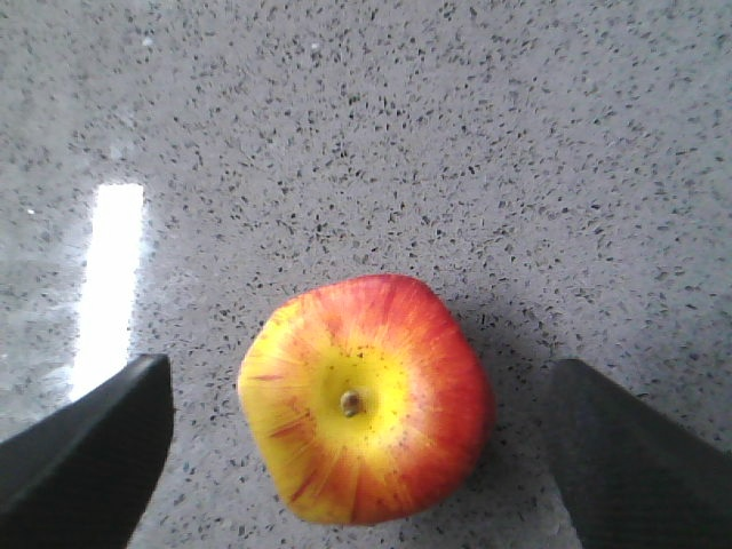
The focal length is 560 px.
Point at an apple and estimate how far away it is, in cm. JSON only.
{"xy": [367, 395], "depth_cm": 14.5}
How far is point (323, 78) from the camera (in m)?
0.230
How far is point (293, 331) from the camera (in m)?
0.145
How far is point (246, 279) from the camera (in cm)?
21.5
